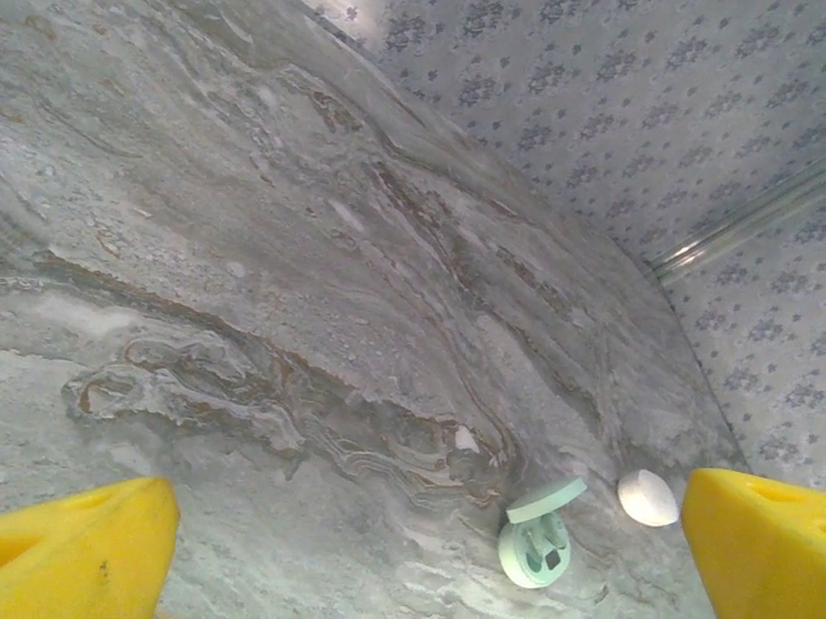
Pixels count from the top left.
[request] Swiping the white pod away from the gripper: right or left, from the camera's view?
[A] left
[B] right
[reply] [B] right
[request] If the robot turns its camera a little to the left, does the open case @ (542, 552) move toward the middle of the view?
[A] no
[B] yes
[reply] [A] no
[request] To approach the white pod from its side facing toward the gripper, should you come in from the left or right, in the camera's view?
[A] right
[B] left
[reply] [B] left
